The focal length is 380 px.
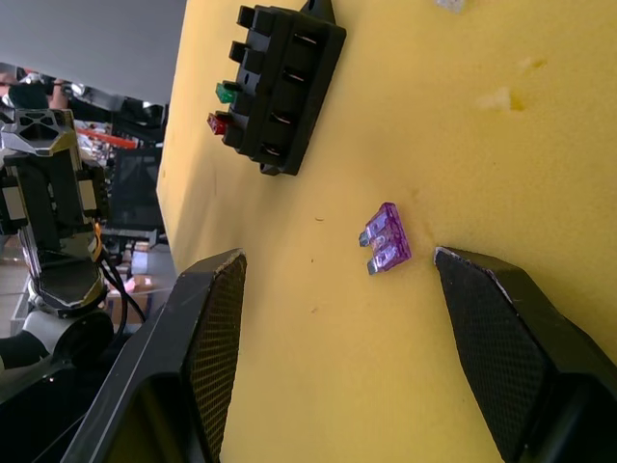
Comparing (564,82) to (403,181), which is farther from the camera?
(403,181)

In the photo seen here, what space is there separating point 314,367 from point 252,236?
0.090m

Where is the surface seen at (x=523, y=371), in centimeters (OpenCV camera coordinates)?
(3.7, 2.6, 6.6)

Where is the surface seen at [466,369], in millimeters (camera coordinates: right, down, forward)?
(35, 33, 86)

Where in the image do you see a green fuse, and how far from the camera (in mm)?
[228,94], 164 mm

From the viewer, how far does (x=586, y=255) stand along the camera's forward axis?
0.070 m

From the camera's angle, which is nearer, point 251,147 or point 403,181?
point 403,181

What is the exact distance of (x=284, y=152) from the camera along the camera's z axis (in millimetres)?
172

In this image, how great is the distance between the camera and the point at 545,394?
6.1 centimetres

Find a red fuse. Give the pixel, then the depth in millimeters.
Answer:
(215, 123), 171 millimeters

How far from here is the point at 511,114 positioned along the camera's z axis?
87mm

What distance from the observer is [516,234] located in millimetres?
82

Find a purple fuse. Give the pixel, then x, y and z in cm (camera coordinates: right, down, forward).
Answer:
(385,237), at (2.2, 0.4, 11.5)

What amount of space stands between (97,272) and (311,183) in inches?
5.71

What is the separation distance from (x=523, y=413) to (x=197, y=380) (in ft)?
0.185

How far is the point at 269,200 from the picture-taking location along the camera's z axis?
0.197 m

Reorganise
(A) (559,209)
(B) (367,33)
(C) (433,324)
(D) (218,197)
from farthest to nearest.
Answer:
1. (D) (218,197)
2. (B) (367,33)
3. (C) (433,324)
4. (A) (559,209)

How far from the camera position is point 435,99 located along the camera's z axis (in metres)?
0.106

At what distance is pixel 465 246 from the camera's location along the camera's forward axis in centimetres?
9.3

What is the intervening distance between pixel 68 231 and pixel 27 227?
0.068 ft
